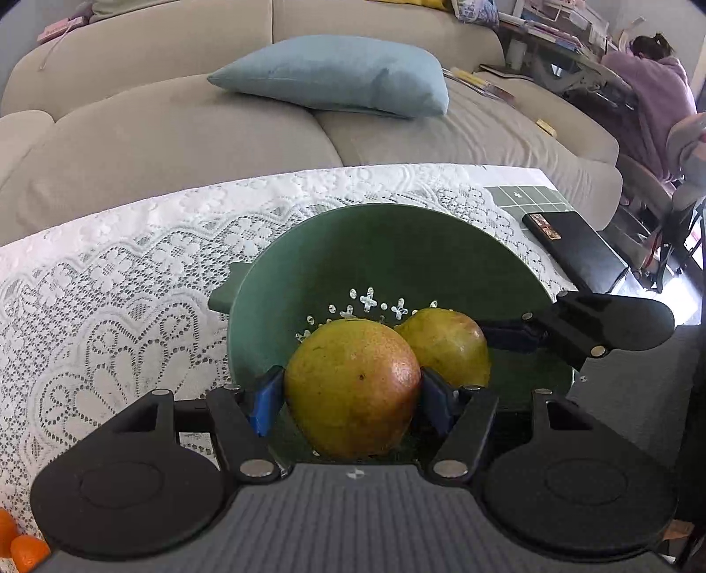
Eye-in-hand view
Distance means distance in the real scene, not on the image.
how far away is the spot at (93,346) from the spot at (241,247)
I get 168 millimeters.

Estimate depth: the spot at (511,255).
215 millimeters or so.

What's the depth to the spot at (193,124)?
Close to 452 millimeters.

